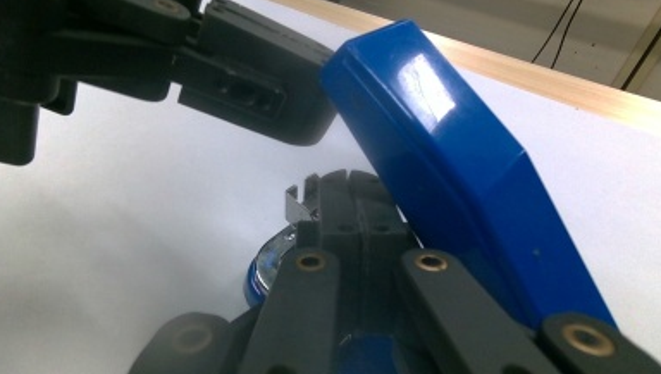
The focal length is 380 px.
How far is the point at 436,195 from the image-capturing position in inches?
2.96

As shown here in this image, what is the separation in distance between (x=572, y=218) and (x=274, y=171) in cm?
14.3

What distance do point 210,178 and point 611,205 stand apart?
0.196m

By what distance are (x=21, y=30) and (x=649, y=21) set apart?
4.581ft

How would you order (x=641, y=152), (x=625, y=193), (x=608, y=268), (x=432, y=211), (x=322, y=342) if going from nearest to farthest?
(x=322, y=342)
(x=432, y=211)
(x=608, y=268)
(x=625, y=193)
(x=641, y=152)

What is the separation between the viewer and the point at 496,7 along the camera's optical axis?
3.900 feet

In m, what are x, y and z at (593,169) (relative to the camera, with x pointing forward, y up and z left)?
(0.203, 0.009, -0.139)

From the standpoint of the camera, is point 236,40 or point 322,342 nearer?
point 322,342

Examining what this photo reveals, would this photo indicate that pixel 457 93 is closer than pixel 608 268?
Yes

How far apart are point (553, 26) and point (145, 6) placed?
1.359 meters

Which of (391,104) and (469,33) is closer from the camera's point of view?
(391,104)

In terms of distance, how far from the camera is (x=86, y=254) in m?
0.151

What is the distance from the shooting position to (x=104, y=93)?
23.9 centimetres

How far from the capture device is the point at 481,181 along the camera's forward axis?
74 mm

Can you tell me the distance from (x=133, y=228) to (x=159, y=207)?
0.015 metres

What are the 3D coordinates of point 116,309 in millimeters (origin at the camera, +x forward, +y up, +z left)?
(135, -45, 79)

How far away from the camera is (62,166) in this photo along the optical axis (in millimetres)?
189

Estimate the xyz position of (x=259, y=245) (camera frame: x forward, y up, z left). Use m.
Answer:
(0.158, -0.025, 0.030)

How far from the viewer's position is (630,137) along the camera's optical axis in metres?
0.225

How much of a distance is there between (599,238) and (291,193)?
0.141m

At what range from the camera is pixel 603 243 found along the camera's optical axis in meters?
0.167

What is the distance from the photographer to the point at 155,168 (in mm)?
191

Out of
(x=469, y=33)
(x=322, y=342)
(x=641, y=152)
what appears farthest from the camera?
(x=469, y=33)
